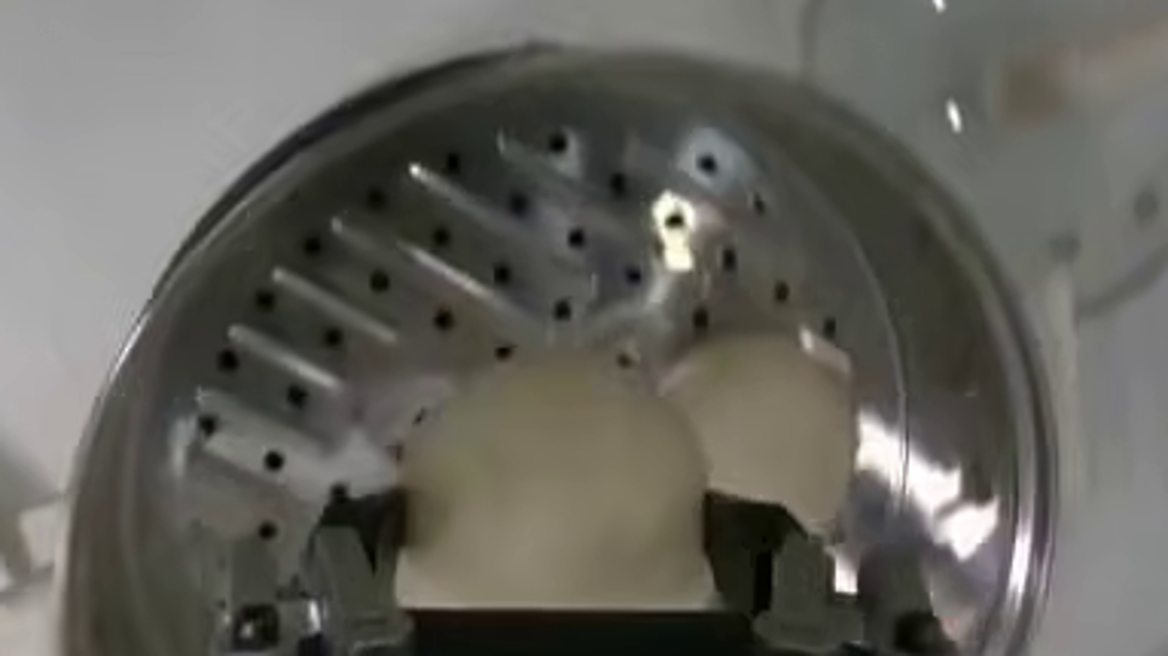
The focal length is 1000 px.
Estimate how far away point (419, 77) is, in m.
0.263
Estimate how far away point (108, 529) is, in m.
0.289
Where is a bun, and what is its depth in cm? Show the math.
Pixel: (776, 413)
Opposite edges: (676, 376), (852, 452)
Size in the image = √((852 - 676)² + (452 - 376)²) = 192 px
True size ≈ 6.6 cm
Depth = focal length × true size / size in the image = 1000 × 6.6 / 192 = 34.4 cm
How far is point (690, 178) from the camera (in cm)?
32.6
